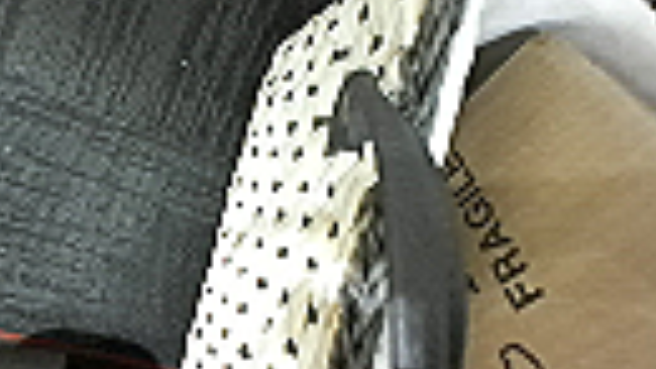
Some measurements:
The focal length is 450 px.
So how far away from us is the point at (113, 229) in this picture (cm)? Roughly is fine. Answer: 35
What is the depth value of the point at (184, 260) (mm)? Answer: 373
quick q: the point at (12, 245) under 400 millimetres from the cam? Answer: yes
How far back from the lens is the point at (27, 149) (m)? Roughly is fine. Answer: 0.31
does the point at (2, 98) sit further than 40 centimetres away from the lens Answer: no
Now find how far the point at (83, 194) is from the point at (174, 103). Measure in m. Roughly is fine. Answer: 0.10
